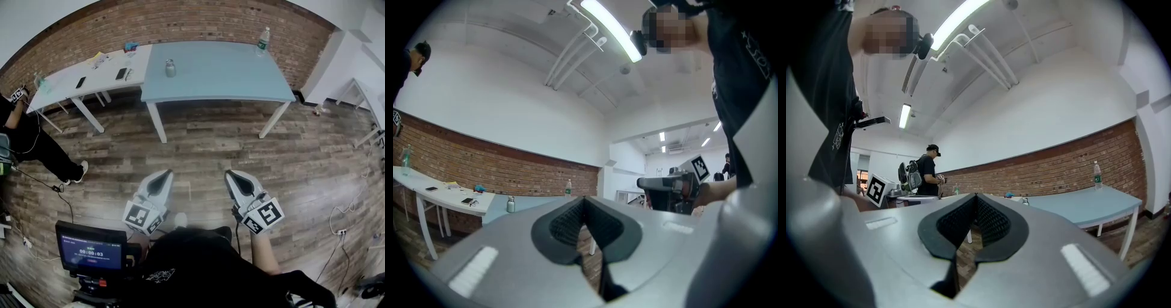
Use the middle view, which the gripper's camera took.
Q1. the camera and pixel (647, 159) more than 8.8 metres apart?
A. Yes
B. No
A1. B.

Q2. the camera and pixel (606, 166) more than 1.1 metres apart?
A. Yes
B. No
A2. A.

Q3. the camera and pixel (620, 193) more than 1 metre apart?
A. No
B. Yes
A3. B.

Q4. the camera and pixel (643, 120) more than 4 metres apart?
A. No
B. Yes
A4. A.

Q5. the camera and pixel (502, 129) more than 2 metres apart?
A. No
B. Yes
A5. A.

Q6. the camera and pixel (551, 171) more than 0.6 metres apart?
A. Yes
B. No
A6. A.

